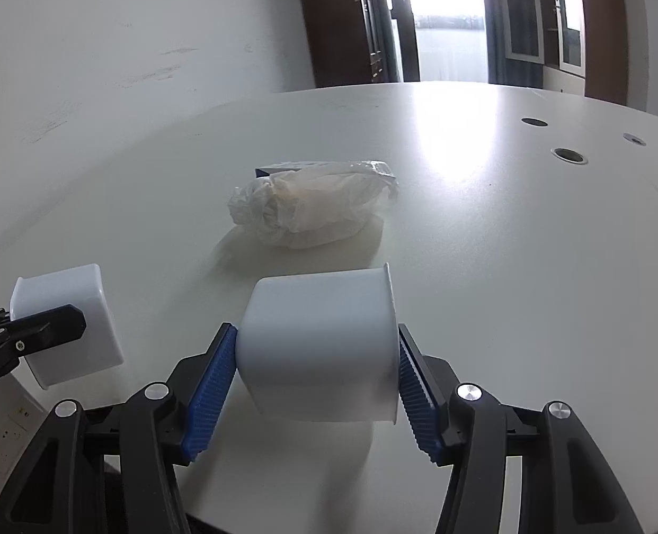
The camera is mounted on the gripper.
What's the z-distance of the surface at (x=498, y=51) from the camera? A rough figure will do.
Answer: about 221 centimetres
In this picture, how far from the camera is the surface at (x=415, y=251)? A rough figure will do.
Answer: about 26 centimetres
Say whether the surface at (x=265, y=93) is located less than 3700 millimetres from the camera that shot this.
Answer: yep
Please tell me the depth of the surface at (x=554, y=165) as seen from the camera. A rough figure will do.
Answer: about 36 centimetres
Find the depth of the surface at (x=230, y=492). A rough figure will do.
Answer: about 13 centimetres
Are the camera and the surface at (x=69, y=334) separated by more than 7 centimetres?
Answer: yep
